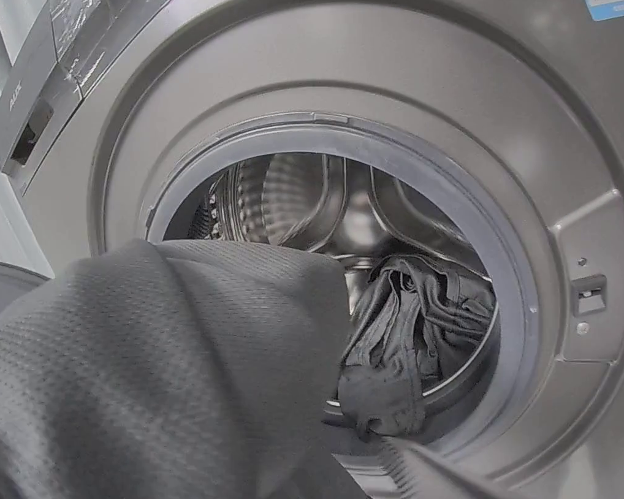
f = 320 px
Quick one: depth of the point at (x=129, y=44)?
175 millimetres
what is distance of the point at (x=61, y=191) to the camera
261 millimetres
Say the depth of the point at (x=190, y=171).
206 millimetres
For the point at (x=17, y=186) and the point at (x=496, y=399), how much farther from the camera is the first?
96 millimetres
